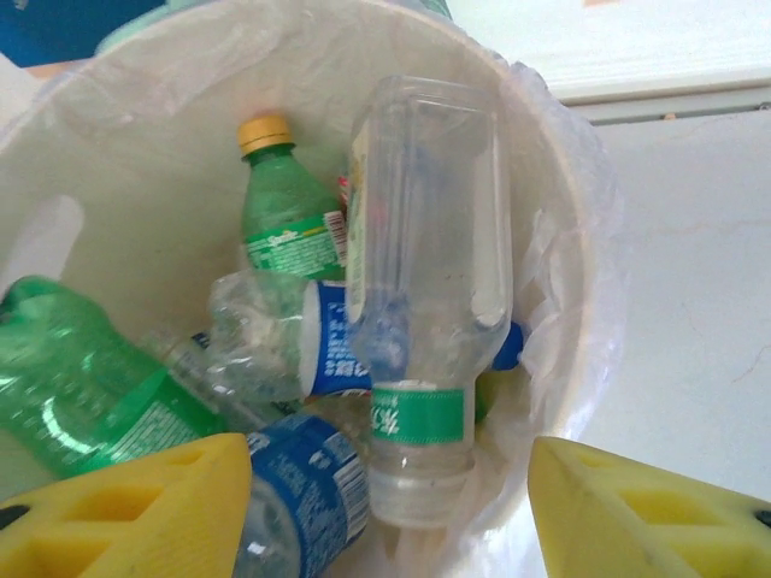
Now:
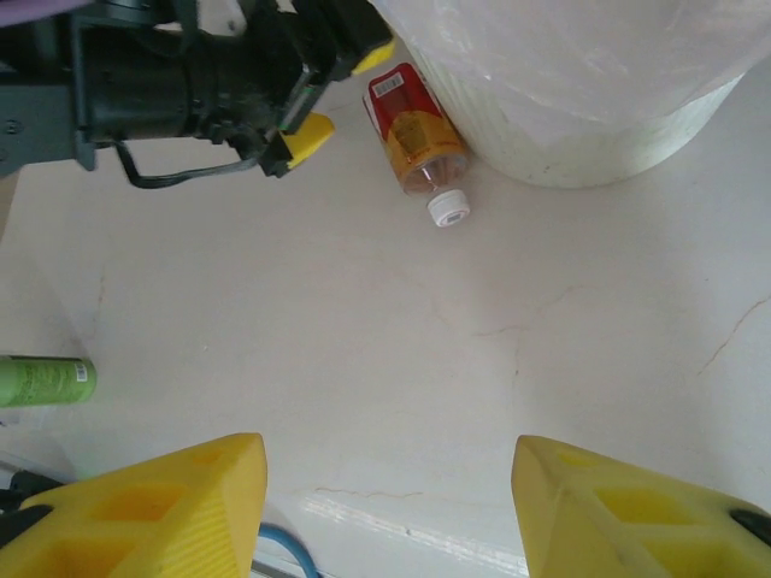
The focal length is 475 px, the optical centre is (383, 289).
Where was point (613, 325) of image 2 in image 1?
out of view
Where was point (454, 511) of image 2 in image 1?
out of view
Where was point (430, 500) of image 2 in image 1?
out of view
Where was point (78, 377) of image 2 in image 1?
out of view
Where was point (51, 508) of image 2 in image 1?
on the gripper
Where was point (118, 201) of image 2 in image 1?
out of view
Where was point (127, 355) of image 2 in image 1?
out of view
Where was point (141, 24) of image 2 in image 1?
out of view
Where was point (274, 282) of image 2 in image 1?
out of view
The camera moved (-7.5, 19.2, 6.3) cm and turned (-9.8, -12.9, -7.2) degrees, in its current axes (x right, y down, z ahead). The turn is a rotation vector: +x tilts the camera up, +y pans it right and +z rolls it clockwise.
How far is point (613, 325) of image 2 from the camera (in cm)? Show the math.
Match in image 1: out of view, so can't triangulate
Depth ≈ 34.8 cm
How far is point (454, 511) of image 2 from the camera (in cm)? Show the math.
Match in image 1: out of view, so can't triangulate
Depth ≈ 36.4 cm
